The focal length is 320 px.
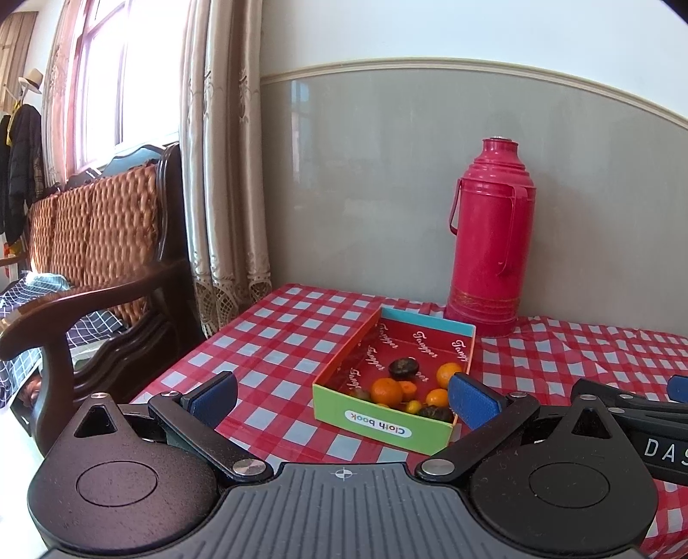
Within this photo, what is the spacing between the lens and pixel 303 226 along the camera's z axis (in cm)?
80.2

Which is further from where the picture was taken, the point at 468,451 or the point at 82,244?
the point at 82,244

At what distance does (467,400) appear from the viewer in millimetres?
120

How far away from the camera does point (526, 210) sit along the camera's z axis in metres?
0.48

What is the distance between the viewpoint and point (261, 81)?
2.278 ft

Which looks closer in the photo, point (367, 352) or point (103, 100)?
point (367, 352)

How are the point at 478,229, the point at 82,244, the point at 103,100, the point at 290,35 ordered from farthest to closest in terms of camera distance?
the point at 103,100 → the point at 82,244 → the point at 290,35 → the point at 478,229

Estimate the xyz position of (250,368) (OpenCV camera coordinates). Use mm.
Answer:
(-146, 111, 480)

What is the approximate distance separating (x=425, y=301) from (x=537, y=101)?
54.9cm

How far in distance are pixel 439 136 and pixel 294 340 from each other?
52.0 cm

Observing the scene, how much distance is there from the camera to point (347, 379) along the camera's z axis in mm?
459

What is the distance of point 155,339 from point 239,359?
0.43 meters

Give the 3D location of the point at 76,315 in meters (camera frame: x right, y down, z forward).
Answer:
(-0.562, 0.038, 0.502)

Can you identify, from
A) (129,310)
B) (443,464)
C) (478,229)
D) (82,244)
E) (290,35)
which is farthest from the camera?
(82,244)

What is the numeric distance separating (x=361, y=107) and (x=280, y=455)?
0.70m

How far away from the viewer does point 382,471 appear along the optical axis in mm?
61

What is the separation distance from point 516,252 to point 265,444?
1.634 feet

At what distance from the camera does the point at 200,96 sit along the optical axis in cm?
60.2

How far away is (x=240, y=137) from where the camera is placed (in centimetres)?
67.8

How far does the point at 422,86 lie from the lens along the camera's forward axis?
1.908 feet

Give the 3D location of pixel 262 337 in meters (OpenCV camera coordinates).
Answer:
(-0.148, 0.073, 0.571)

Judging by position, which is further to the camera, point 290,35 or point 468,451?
point 290,35

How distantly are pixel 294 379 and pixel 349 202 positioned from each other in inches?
17.84
